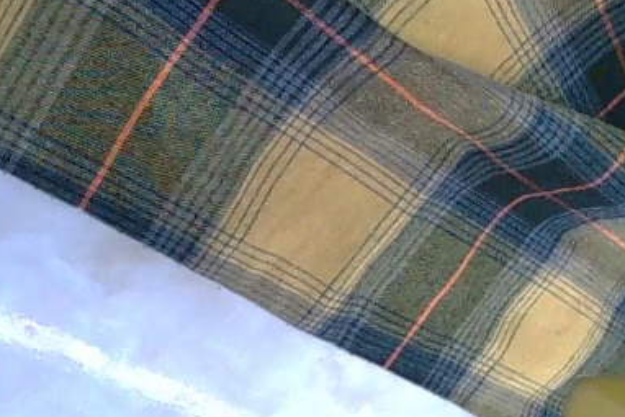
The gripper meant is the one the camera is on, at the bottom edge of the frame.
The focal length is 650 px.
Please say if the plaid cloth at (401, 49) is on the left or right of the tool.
Right.
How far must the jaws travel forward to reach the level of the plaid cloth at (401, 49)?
11.3 centimeters.
